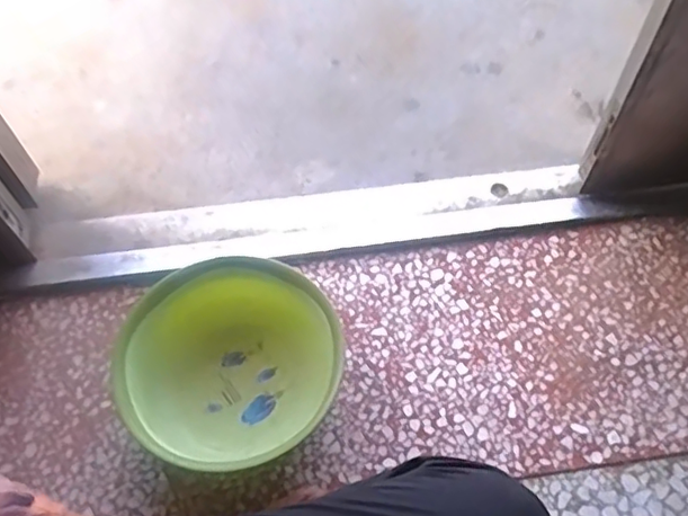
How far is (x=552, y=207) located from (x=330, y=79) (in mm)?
431

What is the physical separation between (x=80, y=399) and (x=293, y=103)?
1.856ft

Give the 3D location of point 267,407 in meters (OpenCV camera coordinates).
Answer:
(-0.096, 0.188, 0.851)

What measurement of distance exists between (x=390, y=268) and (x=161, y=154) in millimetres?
408

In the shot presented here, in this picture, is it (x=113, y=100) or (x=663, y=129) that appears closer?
(x=663, y=129)

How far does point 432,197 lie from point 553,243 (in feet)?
0.616

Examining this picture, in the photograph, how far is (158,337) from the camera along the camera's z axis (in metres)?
0.864

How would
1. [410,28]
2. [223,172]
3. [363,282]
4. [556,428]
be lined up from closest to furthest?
[556,428]
[363,282]
[223,172]
[410,28]

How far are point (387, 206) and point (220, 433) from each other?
0.400 meters

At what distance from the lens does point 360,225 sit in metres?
0.983

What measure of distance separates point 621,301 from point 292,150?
0.540 m

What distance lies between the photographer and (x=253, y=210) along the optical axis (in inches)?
39.76

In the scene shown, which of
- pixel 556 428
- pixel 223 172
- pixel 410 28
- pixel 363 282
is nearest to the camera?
pixel 556 428

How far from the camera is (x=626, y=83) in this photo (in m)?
0.823

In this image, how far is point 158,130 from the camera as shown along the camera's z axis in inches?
43.31

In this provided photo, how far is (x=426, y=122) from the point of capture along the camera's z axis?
1.102 meters

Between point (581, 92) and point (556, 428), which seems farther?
point (581, 92)

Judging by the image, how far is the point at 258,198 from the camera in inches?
40.55

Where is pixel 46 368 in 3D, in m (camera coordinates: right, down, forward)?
(-0.382, 0.143, 0.881)

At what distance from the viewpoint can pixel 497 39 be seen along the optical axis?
1.198m

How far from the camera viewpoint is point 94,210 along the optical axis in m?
1.030

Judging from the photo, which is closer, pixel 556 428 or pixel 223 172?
pixel 556 428

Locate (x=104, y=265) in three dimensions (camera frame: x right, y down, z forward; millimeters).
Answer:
(-332, 11, 951)
